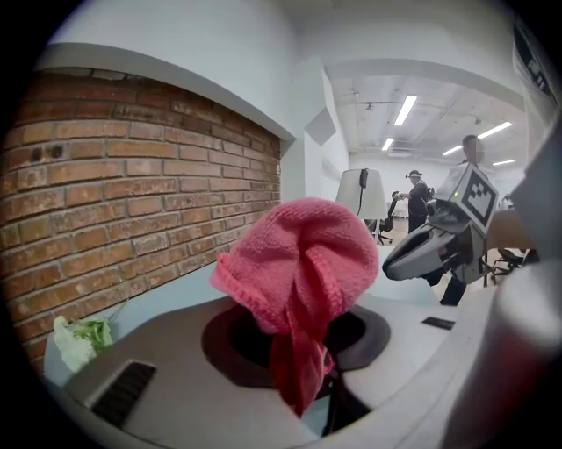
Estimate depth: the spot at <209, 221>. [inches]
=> around 18.9 in
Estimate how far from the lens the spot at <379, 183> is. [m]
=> around 0.376 m
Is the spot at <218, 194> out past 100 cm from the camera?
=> nope
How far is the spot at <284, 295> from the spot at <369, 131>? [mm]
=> around 4772 mm
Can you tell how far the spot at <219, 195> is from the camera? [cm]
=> around 51.4 cm
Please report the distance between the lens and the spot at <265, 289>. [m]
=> around 0.065 m
